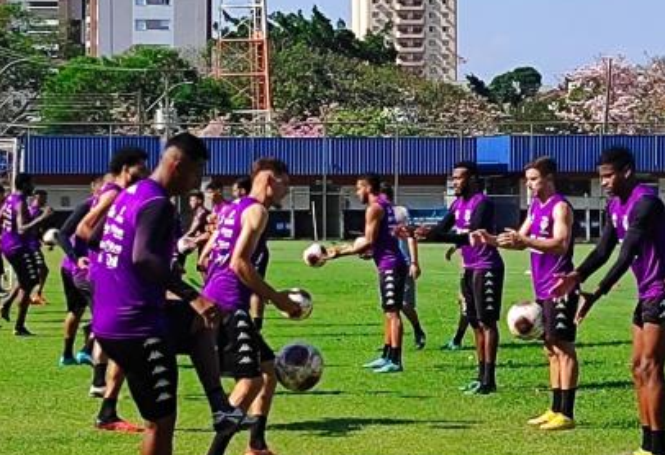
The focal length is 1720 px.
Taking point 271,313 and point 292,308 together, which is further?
point 271,313

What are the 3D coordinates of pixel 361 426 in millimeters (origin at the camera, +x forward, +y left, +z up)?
(13973, -234, -1613)

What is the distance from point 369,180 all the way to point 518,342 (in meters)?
3.38

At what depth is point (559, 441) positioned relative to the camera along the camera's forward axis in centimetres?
1300

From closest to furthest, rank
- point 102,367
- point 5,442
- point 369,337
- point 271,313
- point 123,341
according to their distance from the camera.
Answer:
point 123,341 < point 5,442 < point 102,367 < point 369,337 < point 271,313

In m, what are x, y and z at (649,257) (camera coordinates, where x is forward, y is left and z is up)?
(12.02, -2.23, -0.21)

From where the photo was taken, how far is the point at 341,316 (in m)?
27.5

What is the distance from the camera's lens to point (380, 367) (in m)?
18.8

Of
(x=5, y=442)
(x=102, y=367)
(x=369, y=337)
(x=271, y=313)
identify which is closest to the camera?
(x=5, y=442)

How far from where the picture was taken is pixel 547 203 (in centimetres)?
1381

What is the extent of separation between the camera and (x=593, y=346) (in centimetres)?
2153

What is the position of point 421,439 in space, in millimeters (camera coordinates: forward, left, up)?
(13137, -682, -1619)

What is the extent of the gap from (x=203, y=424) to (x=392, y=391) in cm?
298

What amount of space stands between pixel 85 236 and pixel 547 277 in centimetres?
425

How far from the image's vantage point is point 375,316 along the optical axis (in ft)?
90.0

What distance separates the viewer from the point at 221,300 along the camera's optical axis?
1157 centimetres

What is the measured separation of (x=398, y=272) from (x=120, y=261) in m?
10.3

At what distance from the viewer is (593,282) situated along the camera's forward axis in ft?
122

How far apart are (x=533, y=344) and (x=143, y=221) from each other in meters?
12.9

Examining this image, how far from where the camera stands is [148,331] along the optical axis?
9.12 metres

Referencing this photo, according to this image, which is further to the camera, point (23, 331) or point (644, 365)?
point (23, 331)

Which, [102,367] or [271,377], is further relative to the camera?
[102,367]

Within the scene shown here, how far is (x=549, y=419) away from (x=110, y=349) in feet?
18.1
